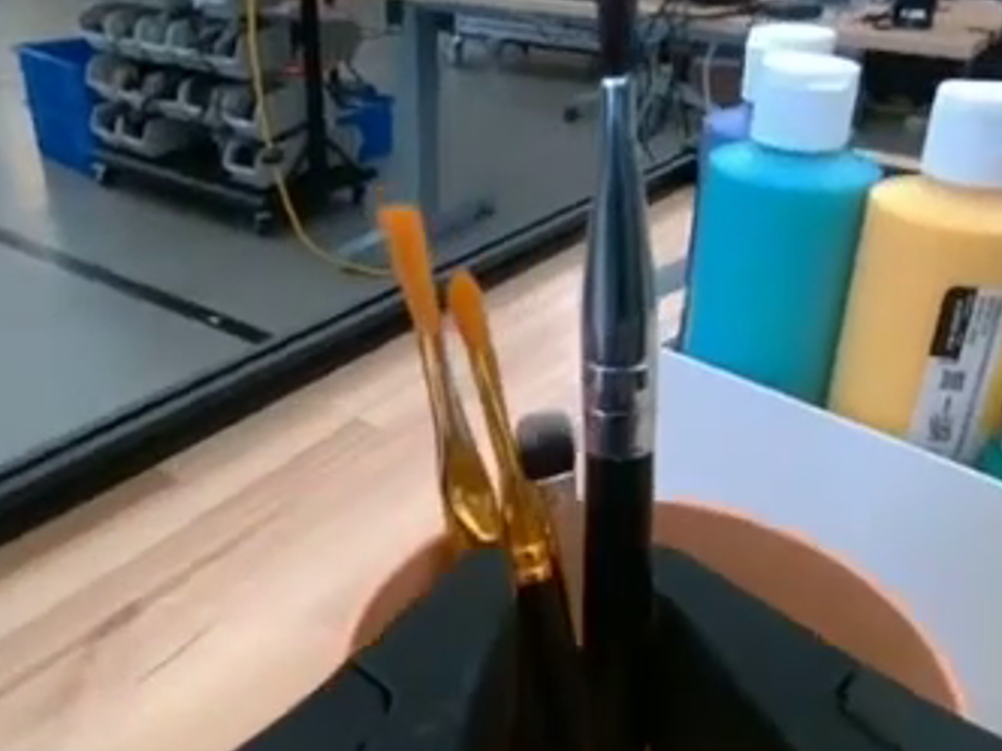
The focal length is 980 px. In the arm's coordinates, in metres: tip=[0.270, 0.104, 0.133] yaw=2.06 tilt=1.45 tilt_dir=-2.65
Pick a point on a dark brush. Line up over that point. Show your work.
Dark brush: at (608, 417)
Going straight down, the gripper lands at: (578, 595)
Error right in the picture ≈ 0.000 m
Error up in the picture ≈ -0.007 m (as if seen from straight overhead; perspective puts the point's pixel above the landing spot)
Picture right, in the arm's axes = (cos(yaw), sin(yaw)) = (cos(2.06), sin(2.06)) = (-0.470, 0.883)
Picture up, in the arm's axes = (-sin(yaw), cos(yaw)) = (-0.883, -0.470)
Move = error right × picture right + error up × picture up = 0.000 × (-0.470, 0.883) + (-0.007) × (-0.883, -0.470) = (0.006, 0.003) m
New position = tip + move = (0.270, 0.104) + (0.006, 0.003) = (0.276, 0.107) m
Distance to move = √(0.006² + 0.003²) = 0.007 m
Lined up before moving (within 0.02 m)? 0.007 < 0.02, so yes
